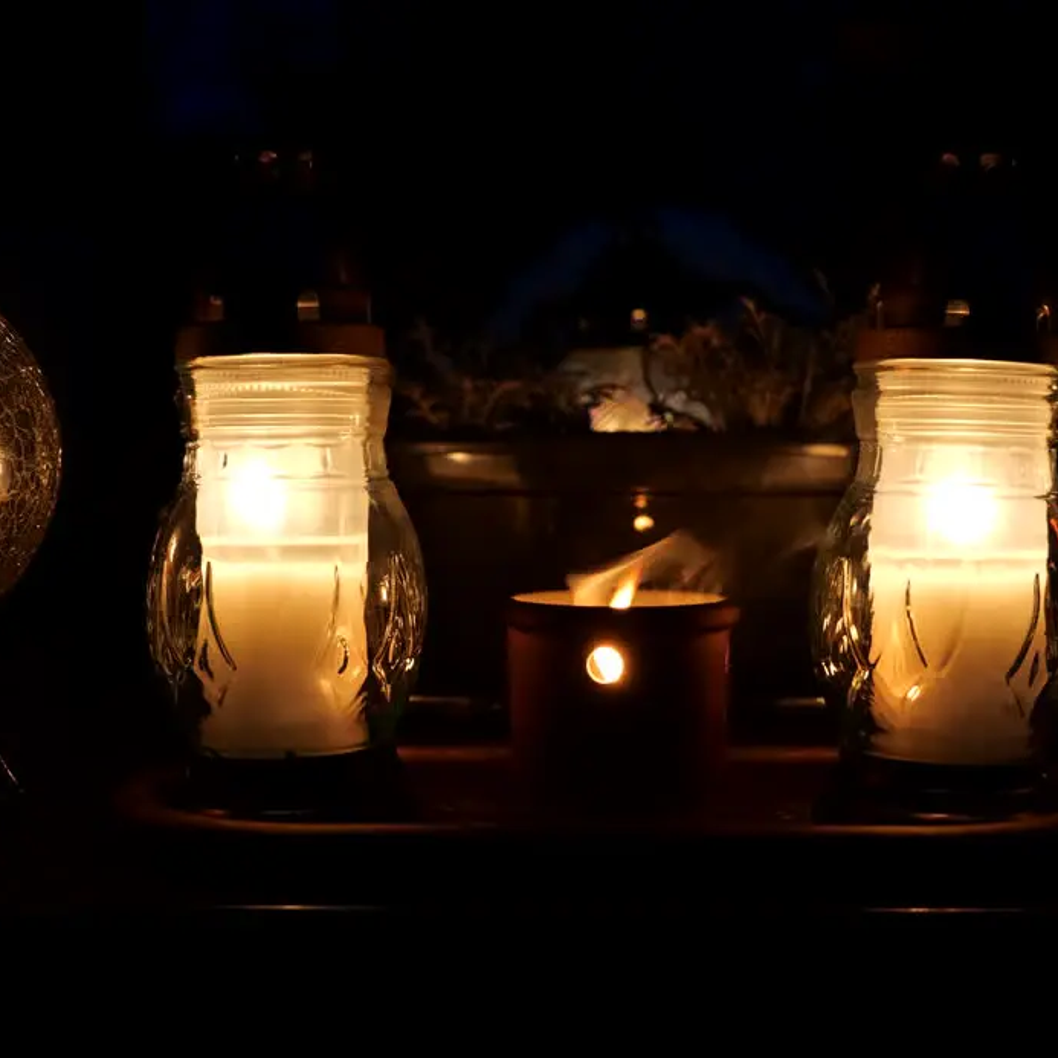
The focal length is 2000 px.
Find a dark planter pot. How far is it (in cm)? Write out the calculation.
Location: (593, 524)
Opposite edges: (417, 536), (820, 536)
Size in pixels = 820 - 417 = 403 px
Physical size ≈ 18.5 cm
Distance from the camera = focal length · physical size / size in pixels = 2000 · 18.5 / 403 = 91.8 cm
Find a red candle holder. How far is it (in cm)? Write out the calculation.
Location: (619, 703)
Opposite edges: (558, 816), (680, 591)
Size in pixels = √((680 - 558)² + (816 - 591)²) = 256 px
Physical size ≈ 9.7 cm
Distance from the camera = focal length · physical size / size in pixels = 2000 · 9.7 / 256 = 75.8 cm
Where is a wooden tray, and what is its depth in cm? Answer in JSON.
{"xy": [487, 800], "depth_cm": 79.7}
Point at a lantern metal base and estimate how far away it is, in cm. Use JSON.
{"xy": [941, 793], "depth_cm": 74.7}
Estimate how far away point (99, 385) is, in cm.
100.3
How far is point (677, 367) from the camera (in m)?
0.957
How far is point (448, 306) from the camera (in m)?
1.001
